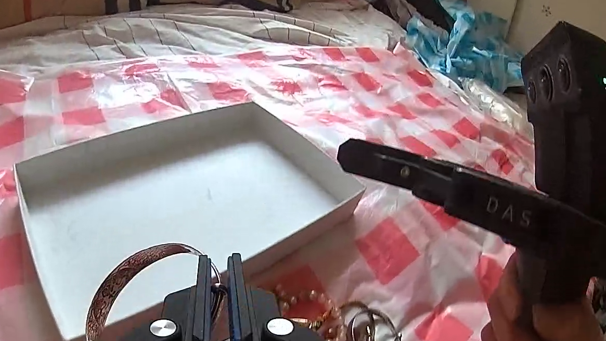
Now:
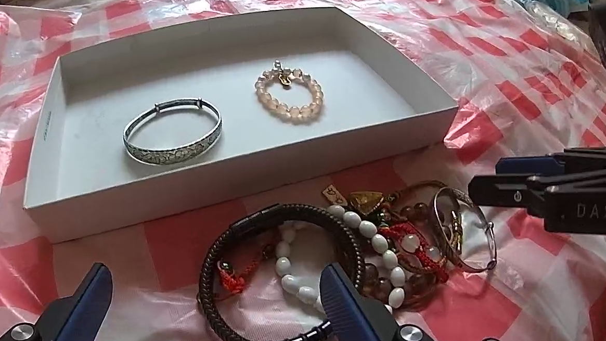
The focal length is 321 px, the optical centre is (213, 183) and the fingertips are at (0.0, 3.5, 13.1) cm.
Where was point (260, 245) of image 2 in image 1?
out of view
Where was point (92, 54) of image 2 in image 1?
[47, 160]
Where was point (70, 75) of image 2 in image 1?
[28, 182]
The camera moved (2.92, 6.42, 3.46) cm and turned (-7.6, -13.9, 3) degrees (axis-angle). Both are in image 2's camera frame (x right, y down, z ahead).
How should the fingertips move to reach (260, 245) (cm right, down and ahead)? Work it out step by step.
Match in image 1: out of view, so can't triangulate
Estimated depth: about 16.4 cm
Right of the camera = (x - centre x) * depth / focal length = (260 - 213) * 16.4 / 321 = 2.4 cm
Down from the camera = (y - centre y) * depth / focal length = (245 - 183) * 16.4 / 321 = 3.2 cm
Offset = (right, down, depth) - fingertips = (2.4, 3.2, 16.4) - (0.0, 3.5, 13.1) = (2.4, -0.3, 3.3) cm
Would the fingertips close on that exact spot? no
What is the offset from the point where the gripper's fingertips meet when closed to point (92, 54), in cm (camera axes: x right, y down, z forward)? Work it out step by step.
Match in image 1: (47, 160)
Lens distortion: too large to triangulate
Estimated depth: about 26.7 cm
Right of the camera: about -11.3 cm
Down from the camera: about -12.0 cm
Offset = (right, down, depth) - fingertips = (-11.3, -12.0, 26.7) - (0.0, 3.5, 13.1) = (-11.3, -15.5, 13.6) cm
Would the fingertips close on that exact spot? no
